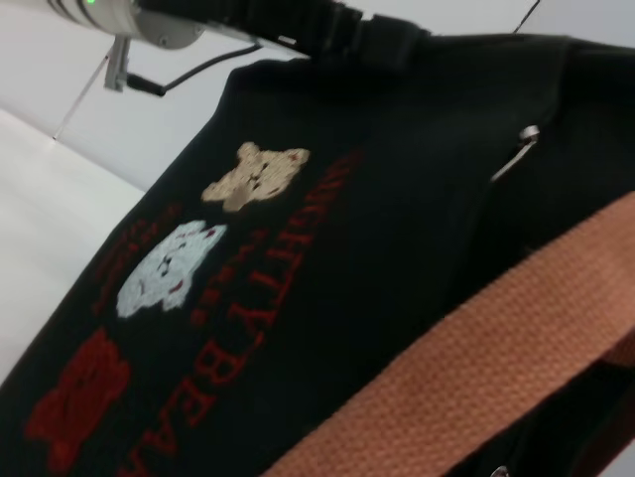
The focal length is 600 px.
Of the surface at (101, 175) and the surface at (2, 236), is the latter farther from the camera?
No
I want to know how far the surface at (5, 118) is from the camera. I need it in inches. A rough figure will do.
27
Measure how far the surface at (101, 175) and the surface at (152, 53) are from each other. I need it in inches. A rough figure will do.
6
